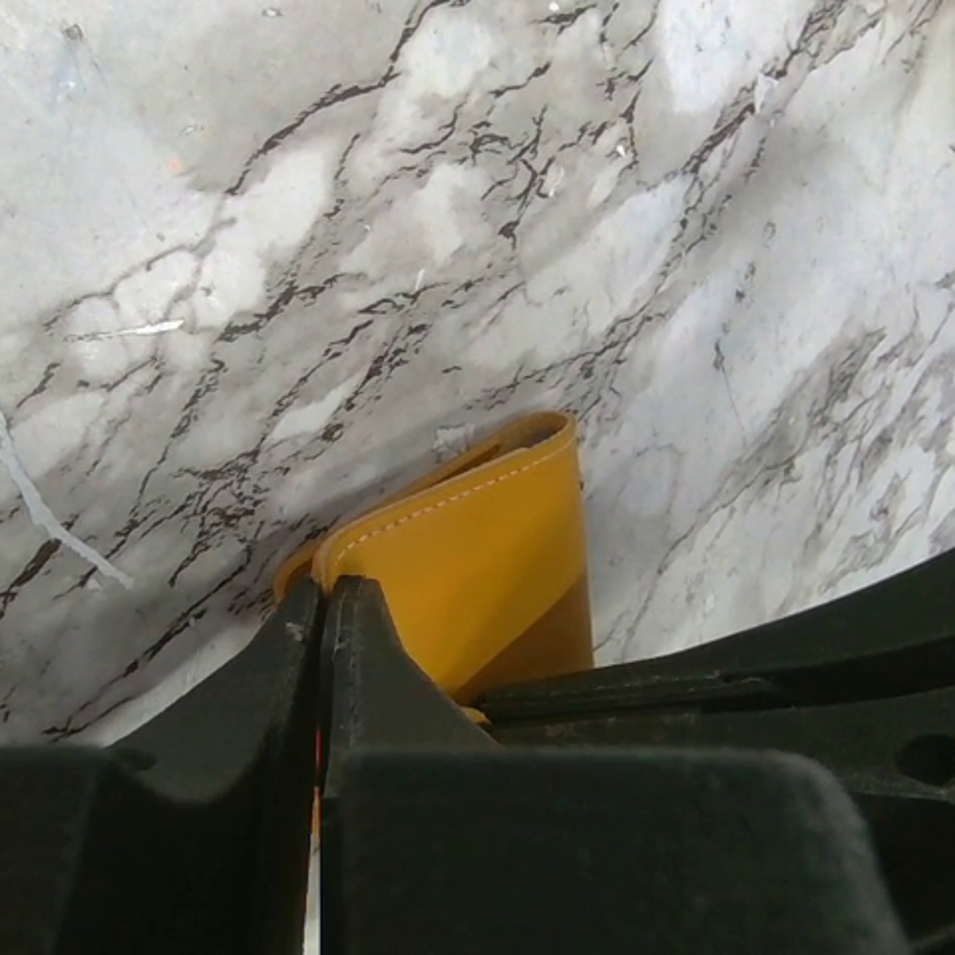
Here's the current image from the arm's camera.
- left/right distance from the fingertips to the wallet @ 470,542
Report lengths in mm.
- right 27 mm
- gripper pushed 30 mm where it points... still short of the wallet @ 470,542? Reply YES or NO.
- NO
